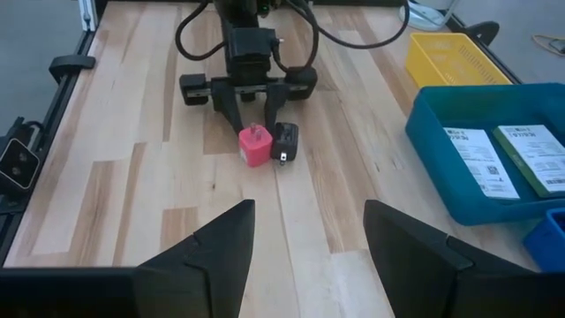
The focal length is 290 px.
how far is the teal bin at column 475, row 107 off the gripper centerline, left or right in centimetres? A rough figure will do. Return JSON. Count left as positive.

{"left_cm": -28}

